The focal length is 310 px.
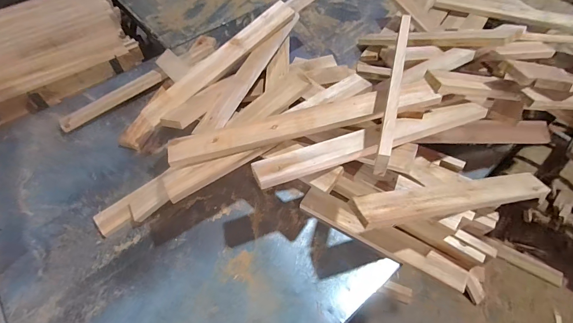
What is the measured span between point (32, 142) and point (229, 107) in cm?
62.1

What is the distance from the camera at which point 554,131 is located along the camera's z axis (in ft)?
4.317

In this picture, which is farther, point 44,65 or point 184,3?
point 184,3

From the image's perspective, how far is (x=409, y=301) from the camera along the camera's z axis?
1.313 metres

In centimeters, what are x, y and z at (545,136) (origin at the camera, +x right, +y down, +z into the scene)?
(72.0, -6.8, 84.7)

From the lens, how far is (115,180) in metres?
0.815

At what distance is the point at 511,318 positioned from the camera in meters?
1.319

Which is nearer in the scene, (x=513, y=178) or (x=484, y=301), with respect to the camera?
(x=513, y=178)

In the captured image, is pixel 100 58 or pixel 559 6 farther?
pixel 559 6

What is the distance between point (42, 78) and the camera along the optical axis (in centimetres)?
107.7

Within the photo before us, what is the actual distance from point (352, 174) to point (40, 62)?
1.173m

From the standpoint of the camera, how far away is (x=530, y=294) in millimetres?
1396

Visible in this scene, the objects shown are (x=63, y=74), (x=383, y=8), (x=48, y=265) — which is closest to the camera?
(x=48, y=265)

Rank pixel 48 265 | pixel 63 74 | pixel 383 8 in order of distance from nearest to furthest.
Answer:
1. pixel 48 265
2. pixel 63 74
3. pixel 383 8

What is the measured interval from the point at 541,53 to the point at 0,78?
5.654 ft

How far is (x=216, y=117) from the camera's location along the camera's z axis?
2.288 feet

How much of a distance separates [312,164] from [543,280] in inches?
59.18

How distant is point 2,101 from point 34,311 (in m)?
0.782

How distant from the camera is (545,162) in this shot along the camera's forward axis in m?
1.350

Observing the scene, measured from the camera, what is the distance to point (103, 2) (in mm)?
1206

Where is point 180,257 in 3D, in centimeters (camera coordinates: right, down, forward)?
(-23.7, 21.5, 68.2)

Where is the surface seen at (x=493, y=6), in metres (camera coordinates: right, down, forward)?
(0.752, -0.564, 1.111)

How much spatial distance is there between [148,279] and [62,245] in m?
0.230
